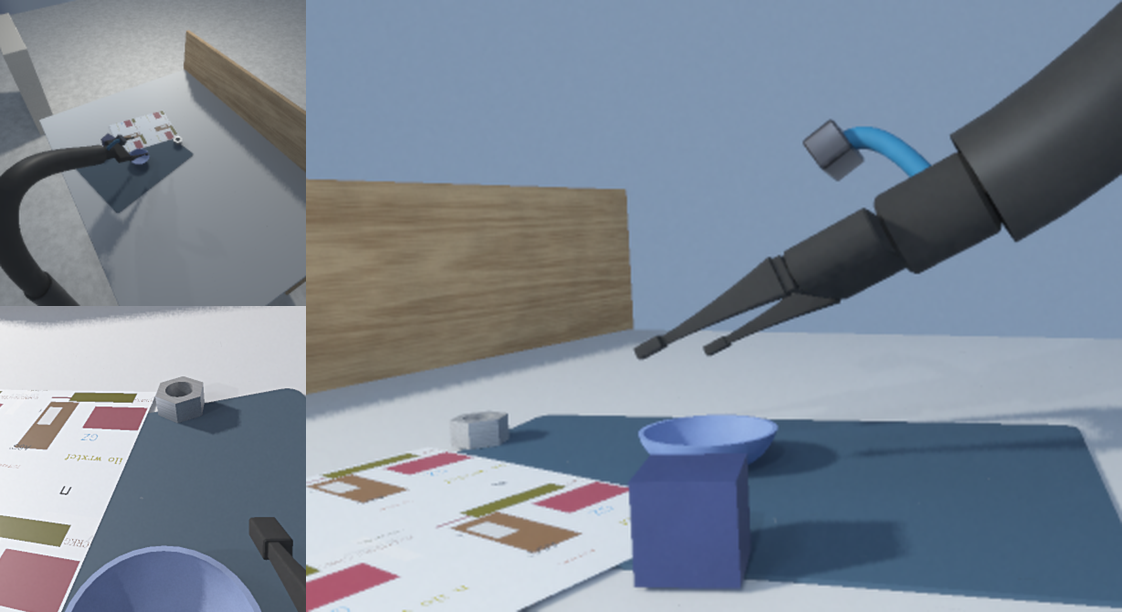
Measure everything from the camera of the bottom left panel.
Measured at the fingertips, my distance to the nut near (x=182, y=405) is 17.9 cm.
